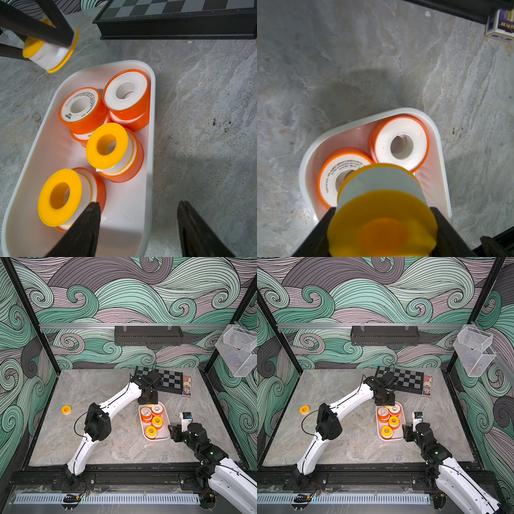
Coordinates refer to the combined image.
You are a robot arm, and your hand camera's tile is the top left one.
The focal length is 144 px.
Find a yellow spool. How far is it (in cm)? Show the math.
Location: (48, 53)
Edges: (26, 58), (75, 46)
Span in pixels = √((75 − 26)² + (58 − 46)²) = 50 px
Physical span ≈ 5.2 cm
Distance = focal length × physical span / span in pixels = 144 × 5.2 / 50 = 15.0 cm
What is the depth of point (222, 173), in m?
0.178
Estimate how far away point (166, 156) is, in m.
0.204
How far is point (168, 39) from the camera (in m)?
0.320
